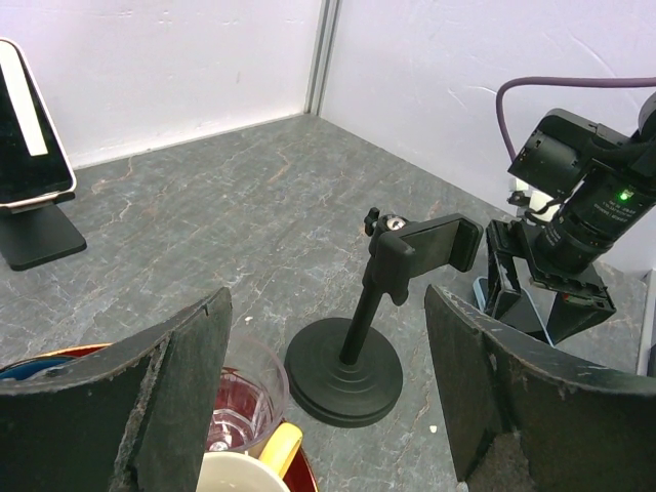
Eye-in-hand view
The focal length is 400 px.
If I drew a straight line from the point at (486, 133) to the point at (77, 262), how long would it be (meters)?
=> Approximately 0.661 m.
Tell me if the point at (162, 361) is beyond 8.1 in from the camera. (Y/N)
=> N
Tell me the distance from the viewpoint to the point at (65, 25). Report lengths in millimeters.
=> 487 mm, roughly.
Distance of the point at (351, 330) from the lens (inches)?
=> About 13.4 in.
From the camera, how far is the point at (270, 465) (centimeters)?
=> Depth: 21.1 cm.
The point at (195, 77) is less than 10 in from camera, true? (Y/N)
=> N
